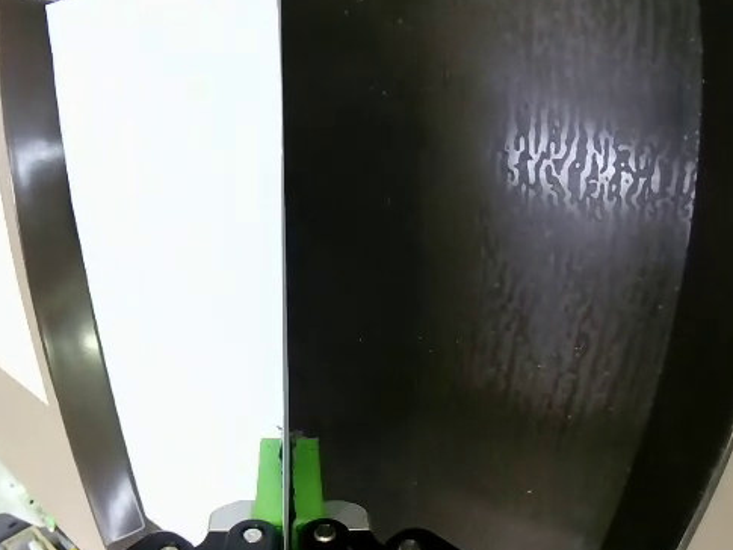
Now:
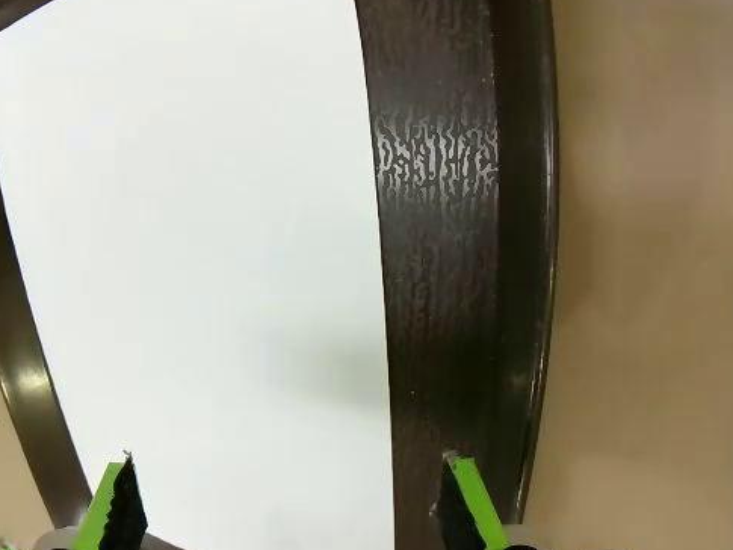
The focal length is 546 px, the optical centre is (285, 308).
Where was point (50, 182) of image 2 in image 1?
[120, 164]
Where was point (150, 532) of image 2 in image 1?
out of view
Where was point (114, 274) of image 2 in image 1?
[184, 275]
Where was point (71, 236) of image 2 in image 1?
[139, 227]
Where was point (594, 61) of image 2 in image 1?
out of view
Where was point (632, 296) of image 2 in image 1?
out of view
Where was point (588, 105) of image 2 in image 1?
out of view
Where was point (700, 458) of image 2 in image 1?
out of view
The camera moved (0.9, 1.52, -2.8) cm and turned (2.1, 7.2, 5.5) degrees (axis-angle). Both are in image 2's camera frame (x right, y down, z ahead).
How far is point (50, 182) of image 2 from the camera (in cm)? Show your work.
Match in image 1: (120, 164)
Lens distortion: too large to triangulate
Depth ≈ 23.8 cm
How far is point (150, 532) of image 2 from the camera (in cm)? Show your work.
Match in image 1: out of view, so can't triangulate
Depth ≈ 30.8 cm
